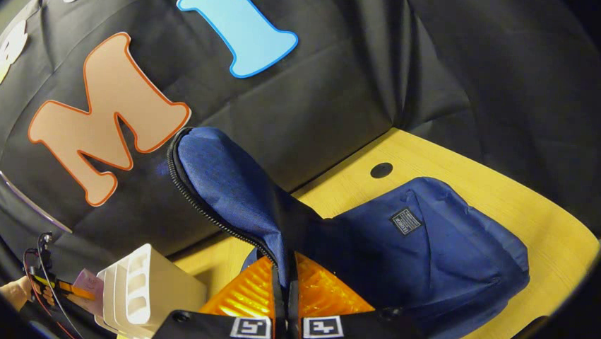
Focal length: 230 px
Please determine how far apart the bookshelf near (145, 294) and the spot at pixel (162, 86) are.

roughly 0.47 m

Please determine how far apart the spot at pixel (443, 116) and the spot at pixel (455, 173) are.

roughly 0.28 m

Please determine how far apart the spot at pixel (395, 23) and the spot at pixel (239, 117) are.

roughly 0.48 m

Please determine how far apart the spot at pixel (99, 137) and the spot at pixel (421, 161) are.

roughly 0.72 m

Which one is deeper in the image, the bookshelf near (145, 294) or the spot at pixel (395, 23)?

the spot at pixel (395, 23)

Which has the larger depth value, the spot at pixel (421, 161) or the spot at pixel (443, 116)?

the spot at pixel (443, 116)

